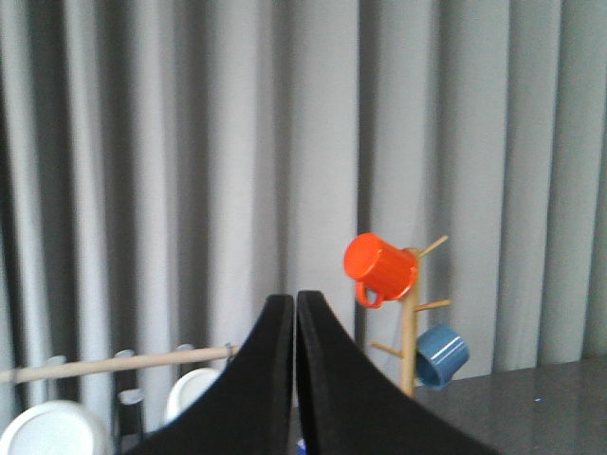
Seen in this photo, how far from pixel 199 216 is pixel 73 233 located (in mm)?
169

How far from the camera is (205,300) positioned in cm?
71.0

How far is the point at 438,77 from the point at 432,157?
0.136 metres

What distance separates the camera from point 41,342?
0.594 m

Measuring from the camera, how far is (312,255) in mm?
745

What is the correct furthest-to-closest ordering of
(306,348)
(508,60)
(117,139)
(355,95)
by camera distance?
(508,60) → (355,95) → (117,139) → (306,348)

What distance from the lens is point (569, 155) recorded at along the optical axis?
921mm

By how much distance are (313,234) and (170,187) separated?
23.4 centimetres

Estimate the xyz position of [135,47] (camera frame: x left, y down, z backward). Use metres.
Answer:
(0.220, -0.210, -0.615)

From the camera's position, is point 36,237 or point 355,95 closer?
point 36,237

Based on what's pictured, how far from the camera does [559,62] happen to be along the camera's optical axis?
0.876m

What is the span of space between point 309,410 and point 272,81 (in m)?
0.660

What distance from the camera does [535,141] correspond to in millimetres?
868

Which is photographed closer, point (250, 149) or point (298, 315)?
point (298, 315)

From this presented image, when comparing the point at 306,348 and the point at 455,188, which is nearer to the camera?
the point at 306,348

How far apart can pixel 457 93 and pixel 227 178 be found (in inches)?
17.00

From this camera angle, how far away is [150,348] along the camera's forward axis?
65.3 cm

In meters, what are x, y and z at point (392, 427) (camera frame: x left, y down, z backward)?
(-0.011, 0.028, -0.061)

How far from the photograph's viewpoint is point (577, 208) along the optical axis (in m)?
0.938

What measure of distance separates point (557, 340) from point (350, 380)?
3.581ft

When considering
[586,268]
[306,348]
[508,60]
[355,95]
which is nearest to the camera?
[306,348]

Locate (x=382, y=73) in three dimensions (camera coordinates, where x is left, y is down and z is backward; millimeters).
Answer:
(-128, -218, -758)

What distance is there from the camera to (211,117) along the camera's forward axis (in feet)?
2.225
